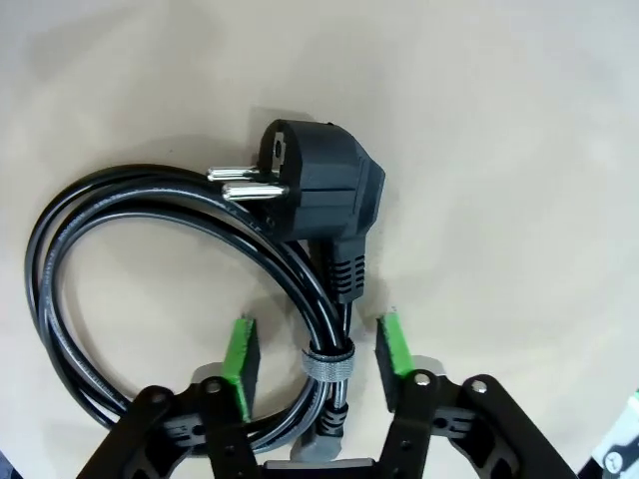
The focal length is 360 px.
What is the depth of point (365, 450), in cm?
19.6
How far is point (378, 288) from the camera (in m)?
0.150
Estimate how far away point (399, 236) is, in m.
0.142
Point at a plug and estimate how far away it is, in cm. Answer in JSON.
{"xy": [316, 184], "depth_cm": 9.6}
